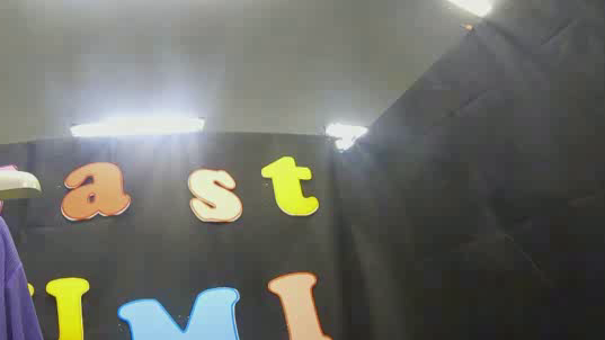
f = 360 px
How much greater is the camera distance to the spot at [29, 64] than to the spot at [46, 215], in m? approximately 0.81 m
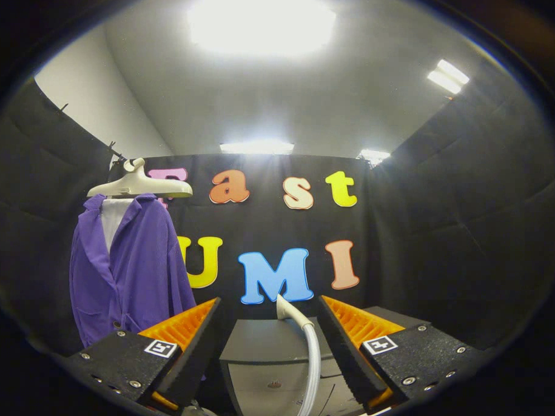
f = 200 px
How much greater is the camera distance to the spot at [162, 153] than to the purple shirt at [130, 267], in m? approximately 1.85 m
